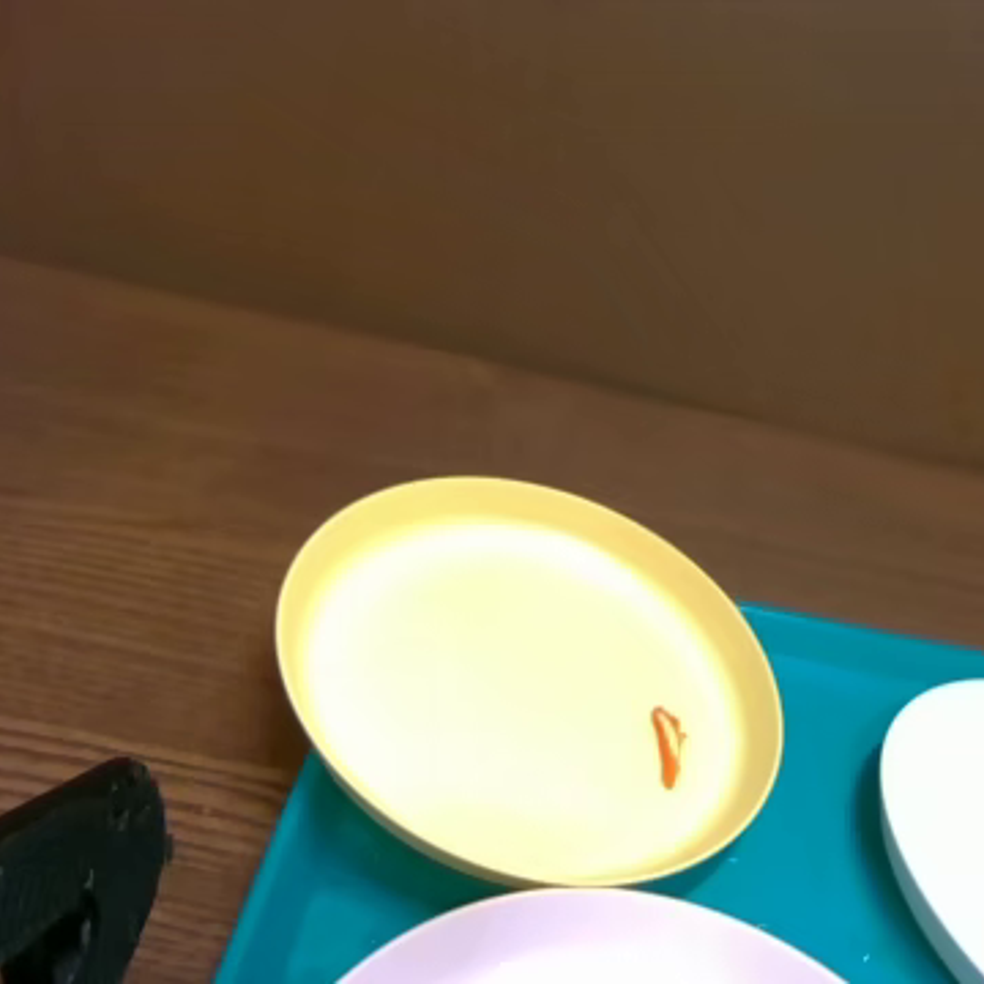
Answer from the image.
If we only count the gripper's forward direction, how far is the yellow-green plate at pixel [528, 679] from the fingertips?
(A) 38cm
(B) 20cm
(B) 20cm
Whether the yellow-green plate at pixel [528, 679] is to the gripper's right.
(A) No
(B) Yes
(A) No
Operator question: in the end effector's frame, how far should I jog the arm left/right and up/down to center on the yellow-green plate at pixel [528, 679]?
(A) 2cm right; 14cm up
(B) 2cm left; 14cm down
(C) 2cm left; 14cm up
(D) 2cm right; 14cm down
(B) 2cm left; 14cm down
